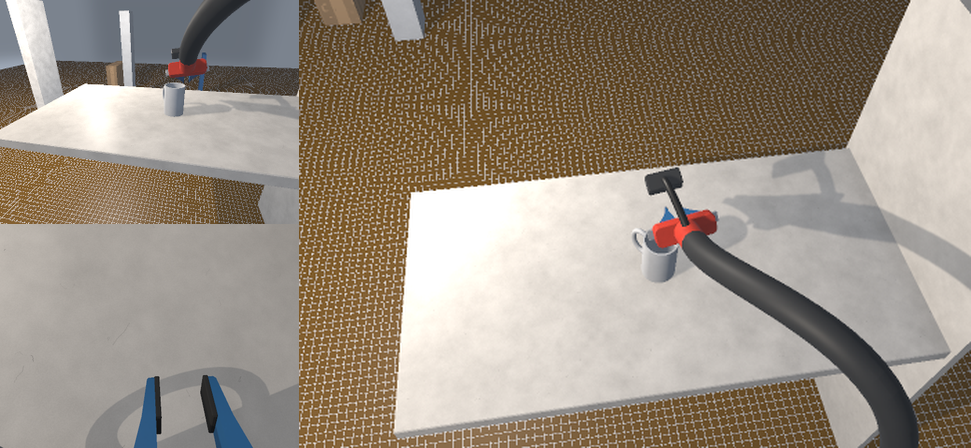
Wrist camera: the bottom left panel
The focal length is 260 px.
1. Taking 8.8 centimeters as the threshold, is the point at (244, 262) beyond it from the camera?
Yes.
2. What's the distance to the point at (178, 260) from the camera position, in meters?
Approximately 0.208 meters.
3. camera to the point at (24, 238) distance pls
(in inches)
Approximately 7.7 inches.
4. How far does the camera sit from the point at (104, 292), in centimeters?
Approximately 19.1 centimeters.
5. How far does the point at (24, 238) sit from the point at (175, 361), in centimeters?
Approximately 14.4 centimeters.
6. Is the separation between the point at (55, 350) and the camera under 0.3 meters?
Yes.
